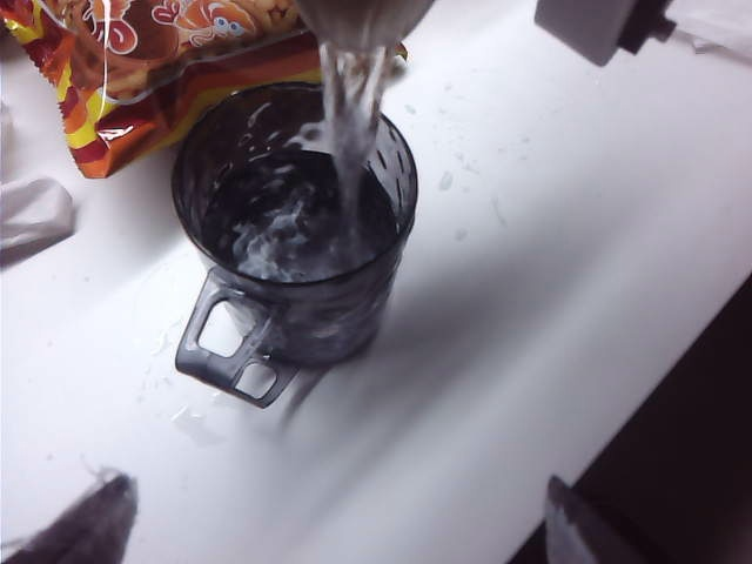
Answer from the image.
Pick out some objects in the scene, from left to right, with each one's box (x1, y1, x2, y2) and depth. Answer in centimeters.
white tissue: [0, 177, 74, 250]; 24.7 cm
orange snack bag: [0, 0, 321, 177]; 22.1 cm
white tissue: [0, 101, 13, 148]; 27.3 cm
dark transparent plastic mug: [173, 83, 417, 408]; 18.2 cm

